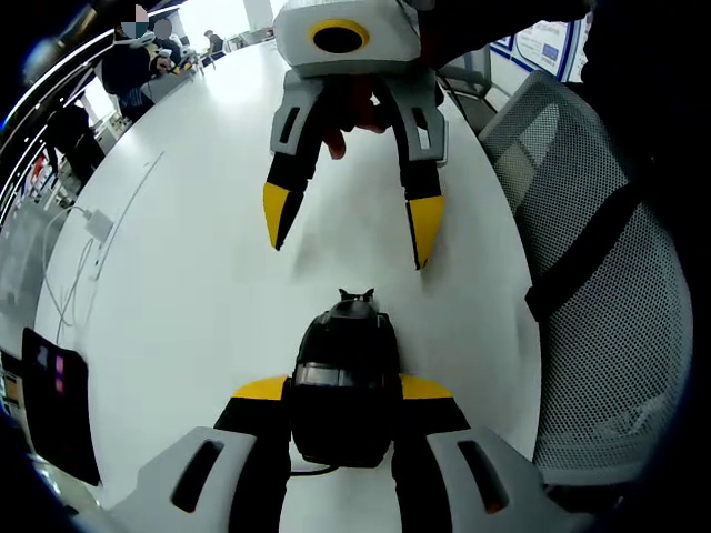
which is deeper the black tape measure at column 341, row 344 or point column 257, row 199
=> point column 257, row 199
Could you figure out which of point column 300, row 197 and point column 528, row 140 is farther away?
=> Probably point column 528, row 140.
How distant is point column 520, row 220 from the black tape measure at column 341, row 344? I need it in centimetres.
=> Around 26.2 centimeters.
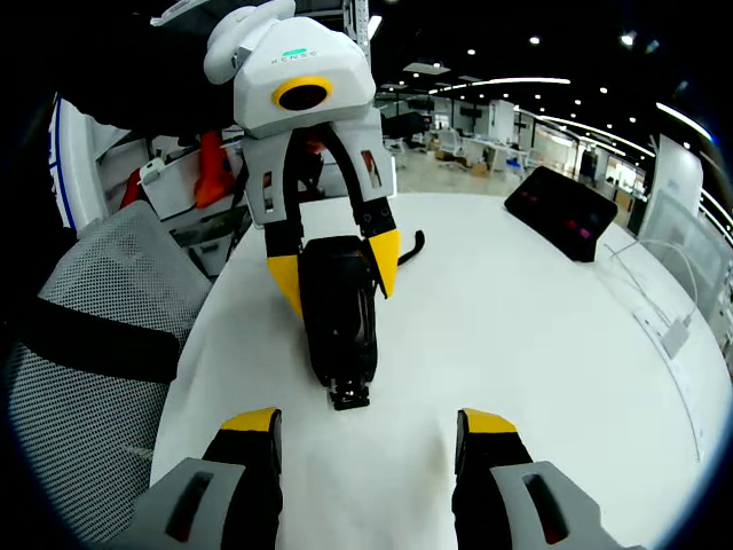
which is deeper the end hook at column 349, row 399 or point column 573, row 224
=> point column 573, row 224
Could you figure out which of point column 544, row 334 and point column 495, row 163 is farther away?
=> Probably point column 495, row 163.
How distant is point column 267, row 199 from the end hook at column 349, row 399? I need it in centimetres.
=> Around 14.6 centimeters.
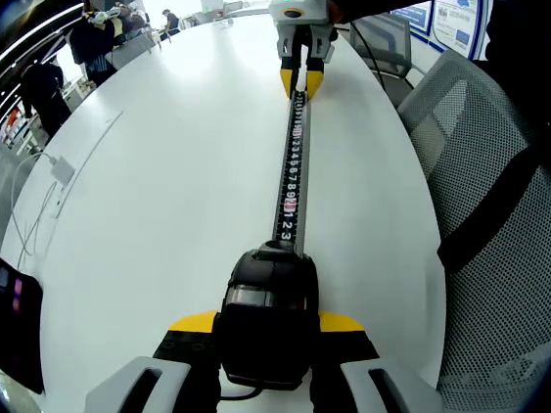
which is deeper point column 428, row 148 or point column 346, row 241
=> point column 428, row 148
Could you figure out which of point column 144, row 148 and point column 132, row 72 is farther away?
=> Probably point column 132, row 72.
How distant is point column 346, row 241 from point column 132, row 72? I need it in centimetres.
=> Around 97.0 centimeters.
